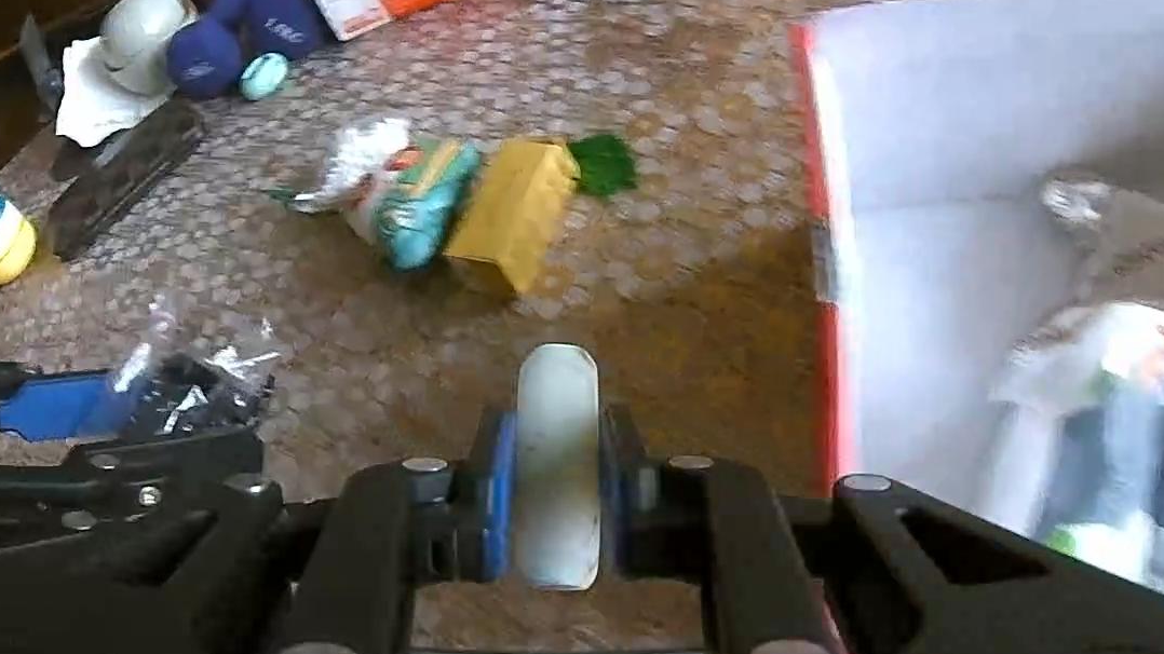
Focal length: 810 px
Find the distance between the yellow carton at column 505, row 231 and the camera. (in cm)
36.4 centimeters
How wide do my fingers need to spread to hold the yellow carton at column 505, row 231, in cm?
4.2 centimeters
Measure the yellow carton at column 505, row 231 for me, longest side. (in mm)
78 millimeters
